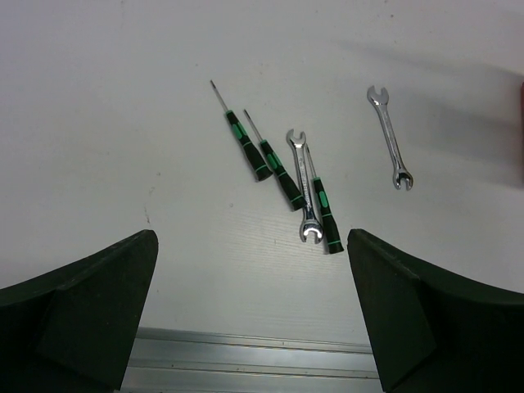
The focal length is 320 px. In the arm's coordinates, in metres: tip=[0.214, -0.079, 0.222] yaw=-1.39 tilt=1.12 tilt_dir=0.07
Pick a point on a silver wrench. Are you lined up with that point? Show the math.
Silver wrench: pixel (304, 188)
Where the gripper would land, going straight down: (216, 259)
Gap right in the image ≈ 0.108 m
Gap up in the image ≈ 0.089 m
Image right, in the arm's axes = (cos(yaw), sin(yaw)) = (cos(-1.39), sin(-1.39)) = (0.180, -0.984)
Image up, in the arm's axes = (-sin(yaw), cos(yaw)) = (0.984, 0.180)
Move = gap right × image right + gap up × image up = 0.108 × (0.180, -0.984) + 0.089 × (0.984, 0.180) = (0.107, -0.090) m
Goal = tip + move = (0.214, -0.079) + (0.107, -0.090) = (0.321, -0.169) m
Distance to move = √(0.107² + (-0.090)²) = 0.140 m
Lined up (within 0.02 m)? 0.140 ≥ 0.02, so no
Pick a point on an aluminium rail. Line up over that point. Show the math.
Aluminium rail: pixel (246, 360)
Where the gripper would land, going straight down: (216, 259)
Gap right in the image ≈ 0.038 m
Gap up in the image ≈ -0.112 m
Image right, in the arm's axes = (cos(yaw), sin(yaw)) = (cos(-1.39), sin(-1.39)) = (0.180, -0.984)
Image up, in the arm's axes = (-sin(yaw), cos(yaw)) = (0.984, 0.180)
Move = gap right × image right + gap up × image up = 0.038 × (0.180, -0.984) + (-0.112) × (0.984, 0.180) = (-0.103, -0.058) m
Goal = tip + move = (0.214, -0.079) + (-0.103, -0.058) = (0.111, -0.137) m
Distance to move = √((-0.103)² + (-0.058)²) = 0.118 m
Lined up before the move (within 0.02 m)? 0.118 ≥ 0.02, so no
